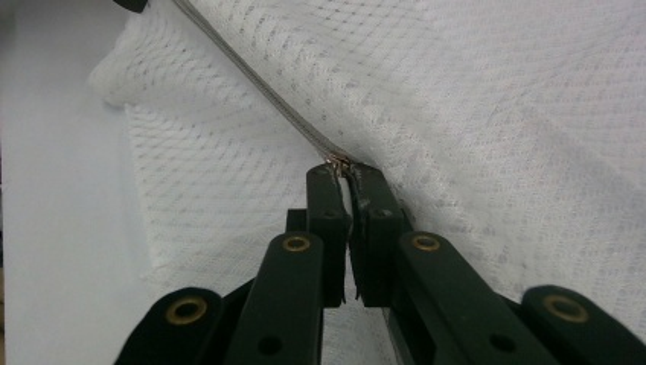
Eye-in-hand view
[request] Distance of the point at column 294, row 238 from the lens?
[reply] ~7.3 cm
[request] Camera-wise, the point at column 279, row 82 or the point at column 209, row 128, which is closer?
[reply] the point at column 279, row 82
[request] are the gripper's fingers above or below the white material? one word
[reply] above
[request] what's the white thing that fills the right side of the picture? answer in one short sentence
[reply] it's a piece of white mesh cloth.
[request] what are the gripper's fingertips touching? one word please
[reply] zipper
[request] Estimate depth: the point at column 418, row 75.
[reply] ~13.4 cm
[request] What's the z-distance of the zipper @ column 259, row 84 from the camera?
[reply] ~11.9 cm
